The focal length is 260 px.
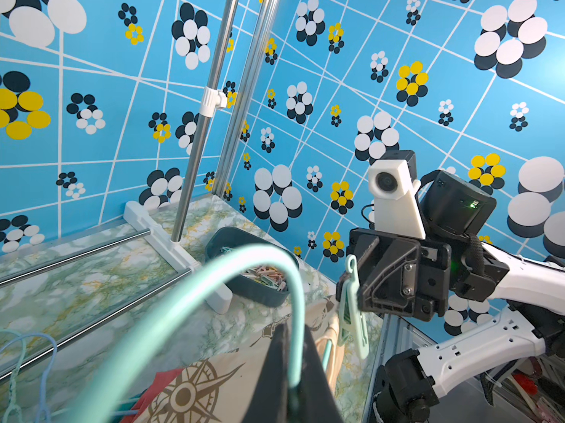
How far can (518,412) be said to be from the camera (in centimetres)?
69.4

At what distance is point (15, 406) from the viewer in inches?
14.78

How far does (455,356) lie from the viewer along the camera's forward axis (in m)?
0.459

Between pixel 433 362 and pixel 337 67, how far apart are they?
0.697m

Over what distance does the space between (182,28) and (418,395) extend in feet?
2.853

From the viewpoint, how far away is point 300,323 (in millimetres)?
78

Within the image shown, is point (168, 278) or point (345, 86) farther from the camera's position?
point (345, 86)

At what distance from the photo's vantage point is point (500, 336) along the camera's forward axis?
440 mm

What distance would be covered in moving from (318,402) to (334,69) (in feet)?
2.607

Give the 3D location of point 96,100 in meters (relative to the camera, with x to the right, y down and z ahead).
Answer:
(-0.393, -0.221, 0.533)

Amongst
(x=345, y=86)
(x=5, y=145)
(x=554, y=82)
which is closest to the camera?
(x=5, y=145)

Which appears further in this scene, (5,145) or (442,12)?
(442,12)

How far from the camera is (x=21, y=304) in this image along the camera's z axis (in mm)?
469

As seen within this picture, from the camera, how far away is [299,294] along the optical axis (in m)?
0.078

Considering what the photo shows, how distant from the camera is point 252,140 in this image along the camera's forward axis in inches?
36.41

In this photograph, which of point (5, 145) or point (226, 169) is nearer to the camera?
point (5, 145)

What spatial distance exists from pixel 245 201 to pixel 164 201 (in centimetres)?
29.6

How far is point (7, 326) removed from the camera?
0.438 meters

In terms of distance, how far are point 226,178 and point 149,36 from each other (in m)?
0.536

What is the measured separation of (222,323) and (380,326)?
0.464 metres

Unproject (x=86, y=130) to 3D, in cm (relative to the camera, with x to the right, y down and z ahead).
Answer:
(-42.4, -16.7, 55.0)

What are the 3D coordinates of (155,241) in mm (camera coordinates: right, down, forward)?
(-328, 69, 671)

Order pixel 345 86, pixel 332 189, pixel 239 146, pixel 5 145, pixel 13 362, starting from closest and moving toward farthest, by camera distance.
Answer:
pixel 13 362 → pixel 5 145 → pixel 345 86 → pixel 332 189 → pixel 239 146
